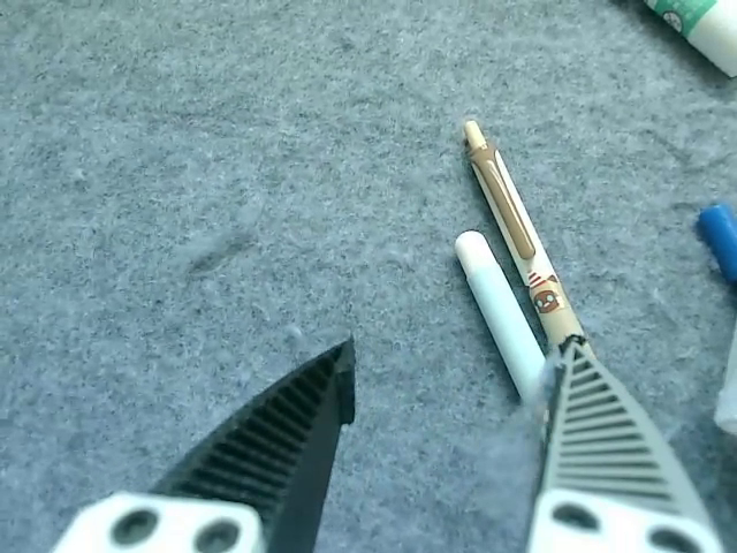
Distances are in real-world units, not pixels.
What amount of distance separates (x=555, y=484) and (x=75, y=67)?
0.861 feet

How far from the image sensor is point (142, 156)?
0.722ft

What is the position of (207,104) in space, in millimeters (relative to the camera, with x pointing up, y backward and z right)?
(73, -223, -68)

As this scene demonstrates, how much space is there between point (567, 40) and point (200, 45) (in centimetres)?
15.6

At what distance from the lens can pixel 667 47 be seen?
0.657 ft

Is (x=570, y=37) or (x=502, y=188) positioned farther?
(x=570, y=37)

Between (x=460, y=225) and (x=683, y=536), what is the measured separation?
0.444 feet

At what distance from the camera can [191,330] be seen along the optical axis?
7.66 inches

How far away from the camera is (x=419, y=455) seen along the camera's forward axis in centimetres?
17.0

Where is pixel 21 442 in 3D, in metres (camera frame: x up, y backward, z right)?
(-0.061, -0.191, -0.127)

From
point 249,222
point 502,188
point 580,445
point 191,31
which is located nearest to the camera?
point 580,445

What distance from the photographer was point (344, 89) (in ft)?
0.707

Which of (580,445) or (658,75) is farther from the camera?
(658,75)

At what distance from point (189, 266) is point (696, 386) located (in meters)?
0.181

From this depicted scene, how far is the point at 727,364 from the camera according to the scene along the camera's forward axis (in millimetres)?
165

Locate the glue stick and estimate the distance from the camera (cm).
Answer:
(697, 28), 18.7 cm

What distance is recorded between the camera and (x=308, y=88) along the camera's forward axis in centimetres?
21.8

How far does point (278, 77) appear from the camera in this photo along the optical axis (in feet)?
0.729
